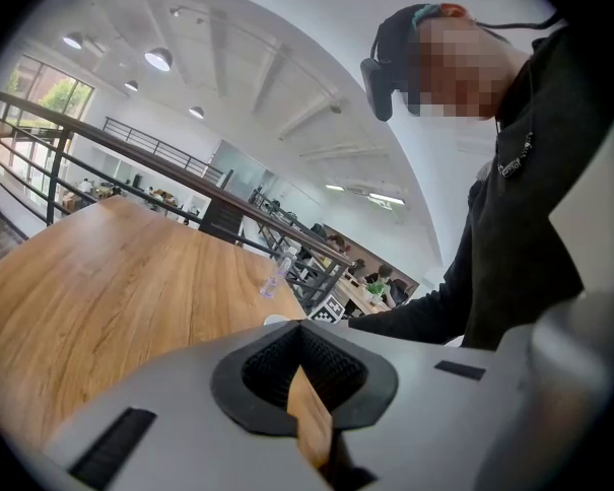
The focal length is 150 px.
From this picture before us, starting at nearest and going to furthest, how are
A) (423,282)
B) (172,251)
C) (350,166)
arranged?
(172,251) → (423,282) → (350,166)

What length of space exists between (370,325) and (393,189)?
4308 millimetres

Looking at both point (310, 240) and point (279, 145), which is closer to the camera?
point (310, 240)

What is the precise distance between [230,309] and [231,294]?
72 mm

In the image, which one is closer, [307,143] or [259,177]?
[307,143]

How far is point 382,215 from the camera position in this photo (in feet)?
16.122

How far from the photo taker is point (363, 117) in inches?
37.71

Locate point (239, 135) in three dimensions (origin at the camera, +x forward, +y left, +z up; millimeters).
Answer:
(4661, 2486, 4113)

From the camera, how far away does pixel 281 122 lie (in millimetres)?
4186

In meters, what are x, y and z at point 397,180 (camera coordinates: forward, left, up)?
(3.476, -2.333, 1.676)

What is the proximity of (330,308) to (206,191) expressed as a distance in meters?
0.829

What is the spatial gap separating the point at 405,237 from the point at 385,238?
640 millimetres

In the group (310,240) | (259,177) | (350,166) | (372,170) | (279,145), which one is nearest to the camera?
(310,240)

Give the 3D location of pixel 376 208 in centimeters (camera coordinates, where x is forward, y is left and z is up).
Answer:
(517.9, -247.4, 132.2)

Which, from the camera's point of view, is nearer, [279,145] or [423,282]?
[423,282]

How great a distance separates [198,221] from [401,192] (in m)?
4.249

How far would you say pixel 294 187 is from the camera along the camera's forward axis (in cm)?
646.8

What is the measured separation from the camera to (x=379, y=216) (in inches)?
196.60

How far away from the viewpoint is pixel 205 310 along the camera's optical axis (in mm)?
348

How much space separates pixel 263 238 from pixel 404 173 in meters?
2.990

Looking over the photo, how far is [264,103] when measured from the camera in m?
3.550

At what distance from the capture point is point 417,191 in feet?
4.642

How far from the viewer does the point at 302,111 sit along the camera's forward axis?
3239 mm
